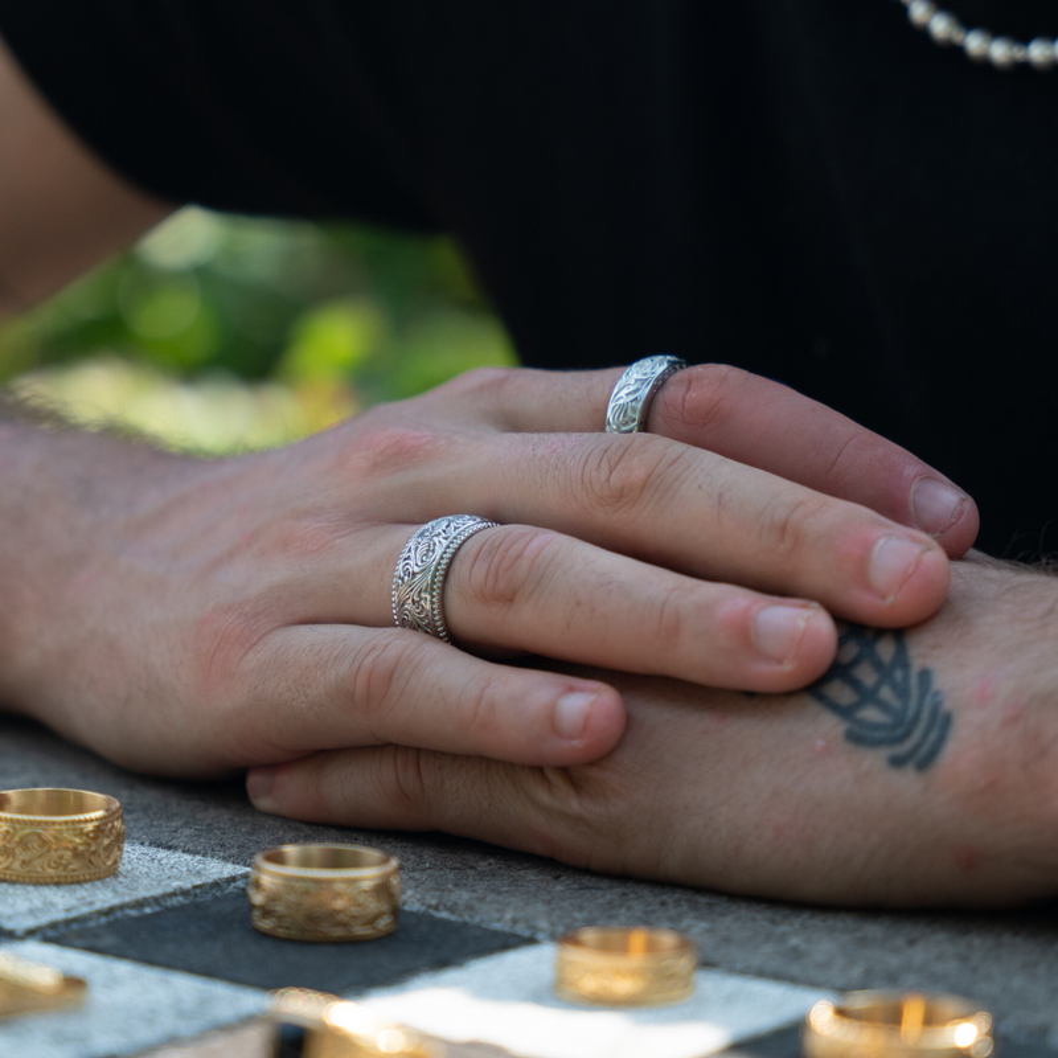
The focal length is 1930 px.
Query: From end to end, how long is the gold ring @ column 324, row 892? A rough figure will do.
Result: around 22 mm
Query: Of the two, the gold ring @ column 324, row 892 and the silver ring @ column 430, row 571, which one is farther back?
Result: Looks like the silver ring.
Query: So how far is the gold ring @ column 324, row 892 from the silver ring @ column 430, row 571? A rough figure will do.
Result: They're about 77 mm apart.
